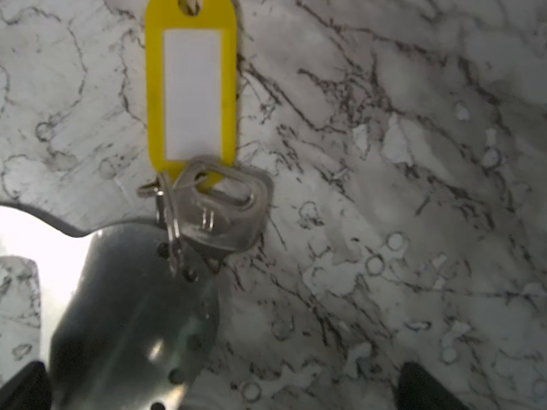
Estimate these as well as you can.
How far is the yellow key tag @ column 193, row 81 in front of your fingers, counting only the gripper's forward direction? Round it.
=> Approximately 3 centimetres.
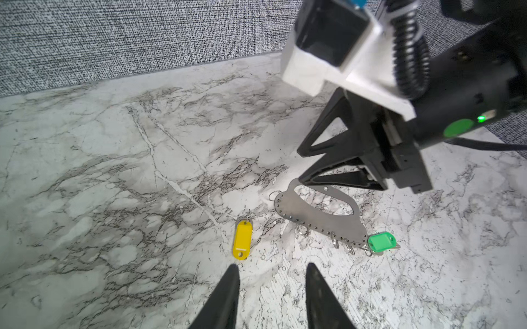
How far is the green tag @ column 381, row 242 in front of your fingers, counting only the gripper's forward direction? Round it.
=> Approximately 14 centimetres.
